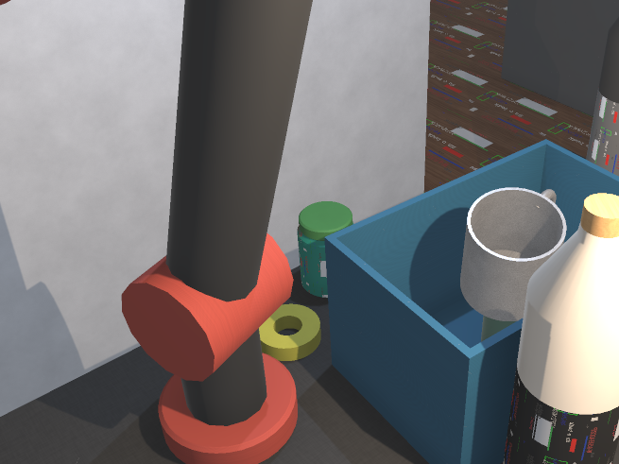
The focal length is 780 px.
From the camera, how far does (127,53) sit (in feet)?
3.352

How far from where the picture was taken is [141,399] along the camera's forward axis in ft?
2.680

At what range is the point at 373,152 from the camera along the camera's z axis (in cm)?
139.1

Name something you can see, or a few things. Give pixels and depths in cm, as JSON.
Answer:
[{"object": "bottle", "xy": [579, 347], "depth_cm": 53.2}, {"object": "mug", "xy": [511, 235], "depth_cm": 77.6}]

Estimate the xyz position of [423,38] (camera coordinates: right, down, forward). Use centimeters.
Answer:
(19.6, -33.3, 133.6)

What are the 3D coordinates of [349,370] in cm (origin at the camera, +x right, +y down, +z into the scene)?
(4.1, 14.3, 80.6)

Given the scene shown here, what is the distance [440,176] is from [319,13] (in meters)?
1.311

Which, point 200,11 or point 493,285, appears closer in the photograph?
point 200,11

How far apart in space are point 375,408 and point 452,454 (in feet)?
0.393

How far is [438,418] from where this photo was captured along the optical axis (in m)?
0.680

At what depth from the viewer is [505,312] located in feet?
2.404

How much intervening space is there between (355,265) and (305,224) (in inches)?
7.20

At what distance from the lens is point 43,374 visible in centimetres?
117.5

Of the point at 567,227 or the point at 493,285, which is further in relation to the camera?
the point at 567,227

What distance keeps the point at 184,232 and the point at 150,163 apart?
549 mm

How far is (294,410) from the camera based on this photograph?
0.758 m

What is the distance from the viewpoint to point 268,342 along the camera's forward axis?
2.773ft
